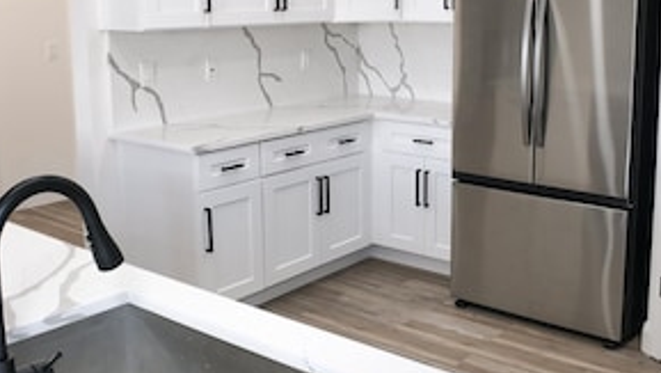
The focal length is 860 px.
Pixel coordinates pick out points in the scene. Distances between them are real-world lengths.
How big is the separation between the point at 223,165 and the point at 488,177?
122 centimetres

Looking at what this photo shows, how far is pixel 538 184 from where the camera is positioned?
12.2 feet

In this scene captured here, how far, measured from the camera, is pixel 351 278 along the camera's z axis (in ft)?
15.6

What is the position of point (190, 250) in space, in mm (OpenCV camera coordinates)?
(-614, 280, 3954)

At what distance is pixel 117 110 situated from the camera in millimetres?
4213

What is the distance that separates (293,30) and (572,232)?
2.19m

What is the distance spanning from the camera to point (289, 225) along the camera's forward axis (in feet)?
14.3

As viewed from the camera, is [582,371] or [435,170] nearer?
[582,371]

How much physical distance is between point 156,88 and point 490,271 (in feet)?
6.17

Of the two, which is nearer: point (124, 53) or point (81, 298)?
point (81, 298)

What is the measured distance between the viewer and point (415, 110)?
4.72m

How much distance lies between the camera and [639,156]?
135 inches

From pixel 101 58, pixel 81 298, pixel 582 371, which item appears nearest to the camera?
pixel 81 298

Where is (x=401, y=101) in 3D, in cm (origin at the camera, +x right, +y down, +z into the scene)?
(43, -51, 516)

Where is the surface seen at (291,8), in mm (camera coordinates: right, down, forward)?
(-202, -945, 4507)

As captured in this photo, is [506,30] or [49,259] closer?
[49,259]

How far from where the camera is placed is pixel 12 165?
6321mm

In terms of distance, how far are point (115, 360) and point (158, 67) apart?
8.69ft

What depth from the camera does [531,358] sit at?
11.9 ft

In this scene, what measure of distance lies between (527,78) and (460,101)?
1.34 ft

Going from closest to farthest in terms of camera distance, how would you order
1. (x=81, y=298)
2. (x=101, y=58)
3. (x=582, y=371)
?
(x=81, y=298)
(x=582, y=371)
(x=101, y=58)

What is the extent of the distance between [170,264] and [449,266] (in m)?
1.49

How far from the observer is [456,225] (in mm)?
4108
